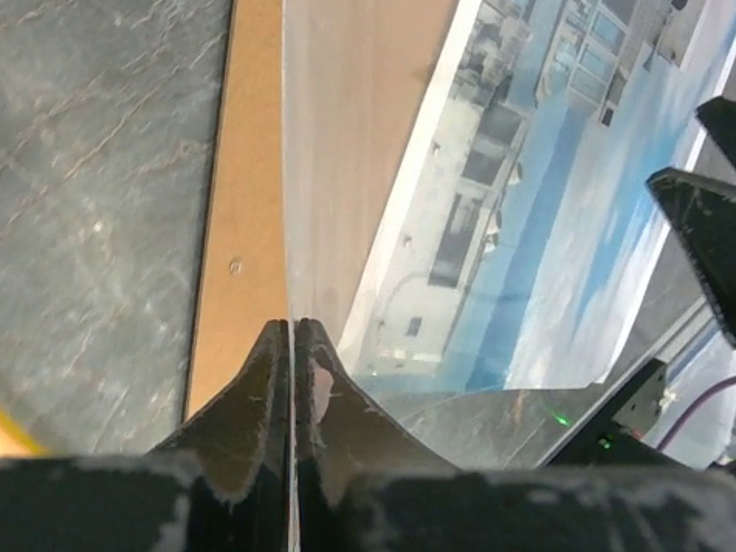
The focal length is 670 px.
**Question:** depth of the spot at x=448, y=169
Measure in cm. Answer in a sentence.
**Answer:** The distance between the lens and the spot at x=448, y=169 is 29.7 cm.

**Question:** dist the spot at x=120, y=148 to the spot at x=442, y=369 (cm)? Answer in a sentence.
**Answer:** A straight line from the spot at x=120, y=148 to the spot at x=442, y=369 would be 21.1 cm long.

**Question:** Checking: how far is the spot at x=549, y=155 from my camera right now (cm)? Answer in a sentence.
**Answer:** The spot at x=549, y=155 has a depth from the camera of 34.9 cm.

